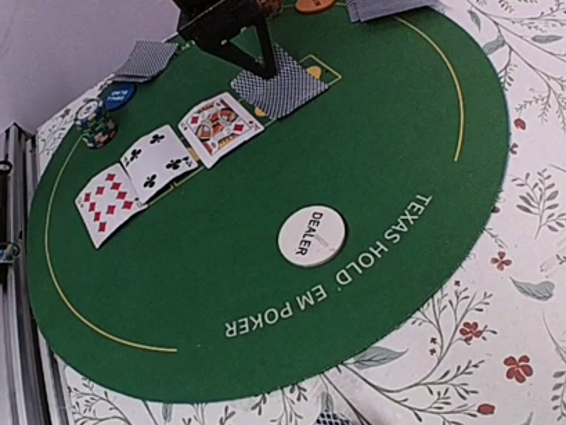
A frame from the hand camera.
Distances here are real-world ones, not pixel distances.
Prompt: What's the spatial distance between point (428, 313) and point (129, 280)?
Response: 22.8 cm

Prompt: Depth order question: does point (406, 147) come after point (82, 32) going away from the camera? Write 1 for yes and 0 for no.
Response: 0

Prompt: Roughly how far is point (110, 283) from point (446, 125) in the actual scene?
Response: 29.4 cm

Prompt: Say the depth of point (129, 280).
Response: 36.0 cm

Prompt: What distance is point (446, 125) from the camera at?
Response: 34.3 cm

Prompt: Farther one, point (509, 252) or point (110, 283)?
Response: Point (110, 283)

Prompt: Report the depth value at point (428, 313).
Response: 26.8 cm

